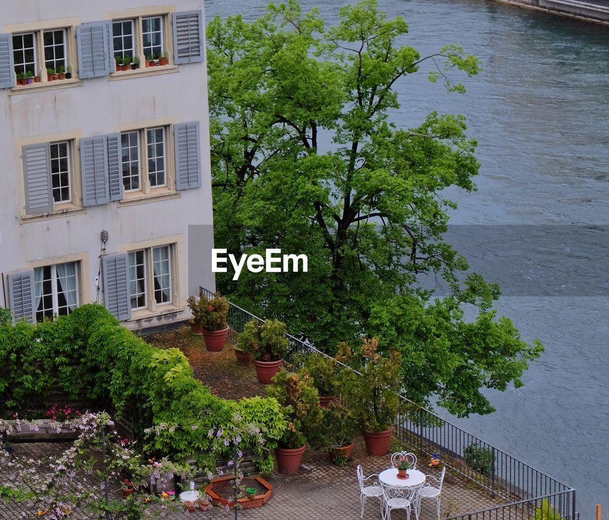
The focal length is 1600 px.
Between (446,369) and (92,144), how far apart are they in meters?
10.3

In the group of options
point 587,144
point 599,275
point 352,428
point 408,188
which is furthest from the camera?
point 587,144

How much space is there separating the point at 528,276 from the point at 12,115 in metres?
26.9

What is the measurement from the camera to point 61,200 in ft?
111

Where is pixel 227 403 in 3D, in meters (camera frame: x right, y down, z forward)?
(-1.40, 2.59, 28.87)

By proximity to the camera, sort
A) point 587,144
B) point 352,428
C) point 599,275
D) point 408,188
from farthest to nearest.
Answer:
point 587,144, point 599,275, point 408,188, point 352,428

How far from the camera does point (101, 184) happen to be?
111 ft

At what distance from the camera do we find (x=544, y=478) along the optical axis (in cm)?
3929

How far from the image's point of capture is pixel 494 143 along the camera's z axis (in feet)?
226

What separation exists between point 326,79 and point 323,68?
633 millimetres

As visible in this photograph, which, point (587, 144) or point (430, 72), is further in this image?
point (587, 144)

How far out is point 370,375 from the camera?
3002 cm

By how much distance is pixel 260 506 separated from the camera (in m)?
28.6

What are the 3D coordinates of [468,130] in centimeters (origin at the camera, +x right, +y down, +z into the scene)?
(719, -568, 7014)

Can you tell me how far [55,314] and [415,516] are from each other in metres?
9.97

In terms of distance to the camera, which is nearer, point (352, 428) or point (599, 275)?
point (352, 428)

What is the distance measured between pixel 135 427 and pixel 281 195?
36.1ft

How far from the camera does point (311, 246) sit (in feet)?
133

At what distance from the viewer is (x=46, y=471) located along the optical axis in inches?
1162

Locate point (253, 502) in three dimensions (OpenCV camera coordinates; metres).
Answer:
(-0.92, 4.33, 28.56)

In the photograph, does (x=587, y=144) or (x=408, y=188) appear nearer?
(x=408, y=188)

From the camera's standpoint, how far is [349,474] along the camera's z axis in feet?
97.9

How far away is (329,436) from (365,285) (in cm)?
1065
